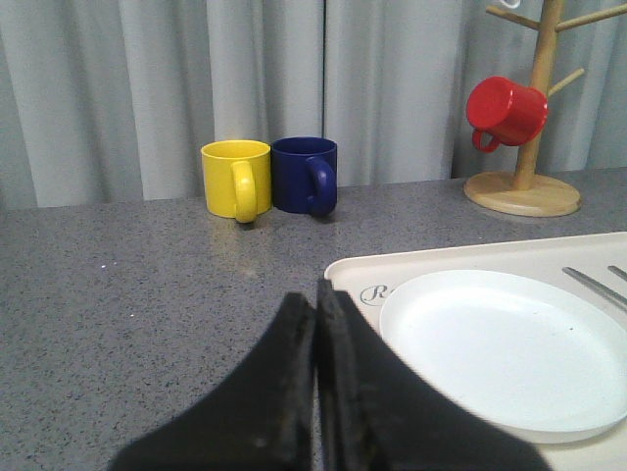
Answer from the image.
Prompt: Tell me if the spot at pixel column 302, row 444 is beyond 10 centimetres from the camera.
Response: No

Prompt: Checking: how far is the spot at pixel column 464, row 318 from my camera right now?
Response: 41.6 centimetres

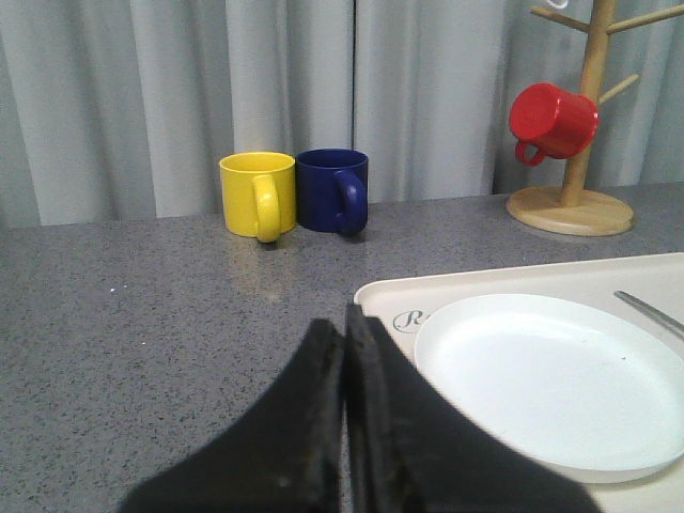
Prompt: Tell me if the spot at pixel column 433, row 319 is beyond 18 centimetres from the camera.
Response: Yes

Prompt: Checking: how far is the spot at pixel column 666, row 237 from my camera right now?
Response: 60.4 centimetres

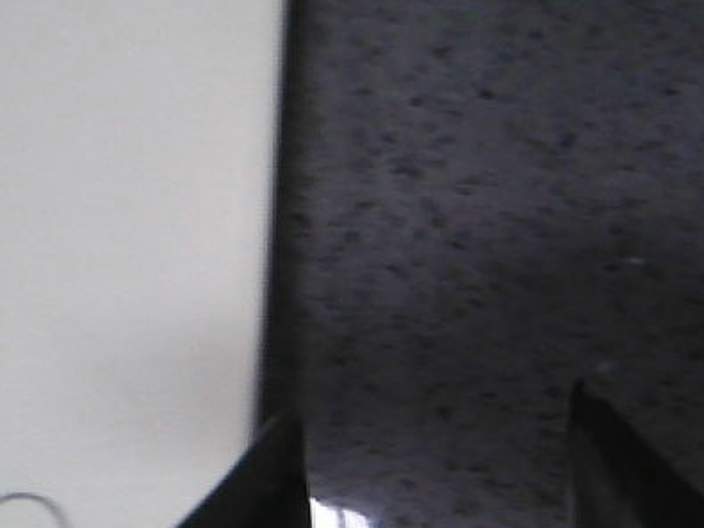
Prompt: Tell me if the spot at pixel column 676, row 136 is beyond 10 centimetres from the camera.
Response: Yes

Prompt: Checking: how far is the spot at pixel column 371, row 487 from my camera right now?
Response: 19.4 centimetres

